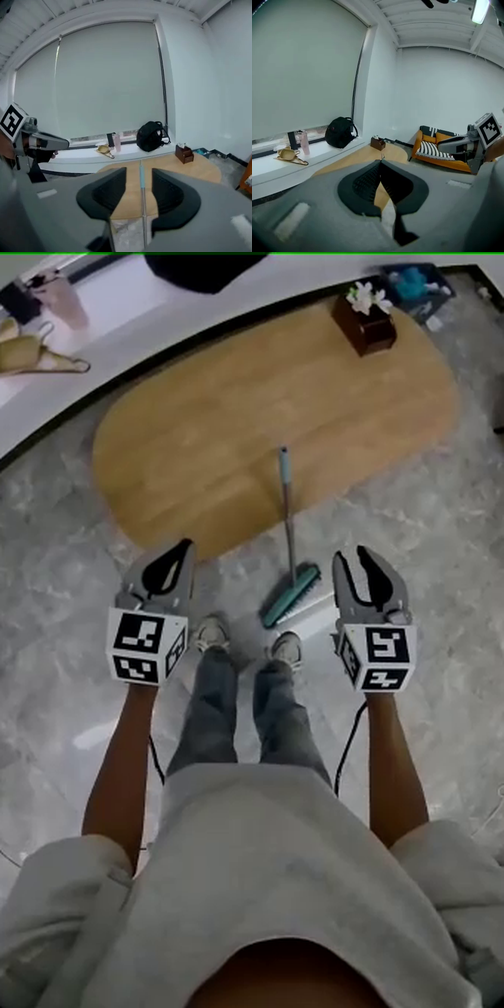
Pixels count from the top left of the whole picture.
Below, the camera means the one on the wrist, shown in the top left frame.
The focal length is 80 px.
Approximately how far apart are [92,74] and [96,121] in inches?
26.82

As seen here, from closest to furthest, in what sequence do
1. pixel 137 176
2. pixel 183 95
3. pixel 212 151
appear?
pixel 137 176, pixel 183 95, pixel 212 151

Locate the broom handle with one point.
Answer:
[143, 195]

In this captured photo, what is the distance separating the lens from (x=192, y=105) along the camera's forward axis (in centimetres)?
86.6

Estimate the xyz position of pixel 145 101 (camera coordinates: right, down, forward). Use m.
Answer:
(0.272, -0.360, 1.137)

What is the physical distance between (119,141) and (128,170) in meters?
0.533

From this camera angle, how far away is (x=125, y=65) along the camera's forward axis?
103.2 centimetres

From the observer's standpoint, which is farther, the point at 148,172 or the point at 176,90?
the point at 176,90

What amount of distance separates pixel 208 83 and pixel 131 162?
4.967ft

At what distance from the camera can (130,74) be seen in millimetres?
1060

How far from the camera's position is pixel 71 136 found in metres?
1.254

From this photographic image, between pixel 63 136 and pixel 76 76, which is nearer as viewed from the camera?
pixel 76 76

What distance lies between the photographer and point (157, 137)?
0.952m

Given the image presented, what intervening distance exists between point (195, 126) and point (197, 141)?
261 millimetres

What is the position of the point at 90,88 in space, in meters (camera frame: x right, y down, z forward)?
(-0.519, -0.537, 1.104)

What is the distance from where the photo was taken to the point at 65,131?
4.073ft

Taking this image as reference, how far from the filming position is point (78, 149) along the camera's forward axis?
1353 millimetres

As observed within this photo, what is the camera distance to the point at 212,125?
888mm
